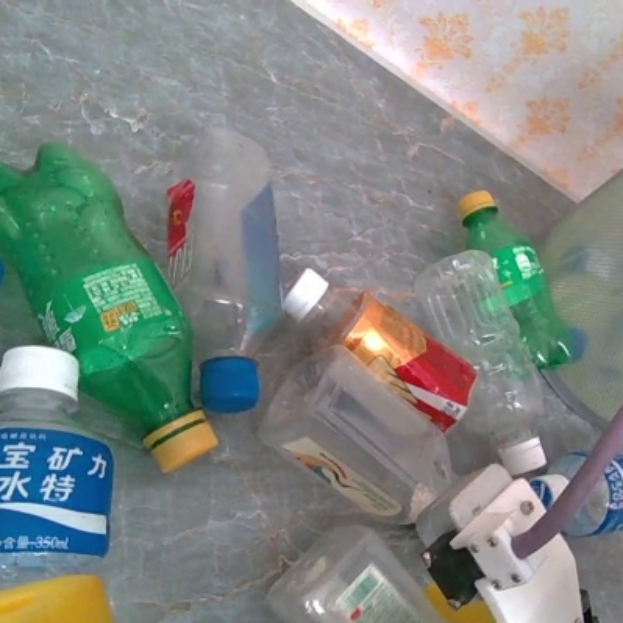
### To drag a selection box from the center of the soda-labelled bottle seen at [102, 300] to the center of the blue-labelled bottle seen at [22, 483] in top-origin pixel coordinates, would the y displacement be positive or negative?
positive

### Measuring in pixels up from the bottom edge of the photo, is the soda-labelled bottle seen at [102, 300] at a lesser height than the yellow-orange cap seen at [181, 441]?
no

### If this photo were mirrored by mistake, on which side of the blue-labelled bottle seen at [22, 483] would the yellow-orange cap seen at [181, 441] appear, left or right?
left

### Scanned at equal distance, which of the soda-labelled bottle seen at [102, 300] or the yellow-orange cap seen at [181, 441] would fill more pixels of a time-of-flight sensor's image?
the soda-labelled bottle

### Suppose the yellow-orange cap seen at [181, 441] leans over sideways onto the blue-labelled bottle seen at [22, 483]. Which side of the yellow-orange cap seen at [181, 441] should be propped, right or left, camera's view?
left

### Taking max over x of the image's centre point and the soda-labelled bottle seen at [102, 300], which would be picked, the object or the centre?
the centre

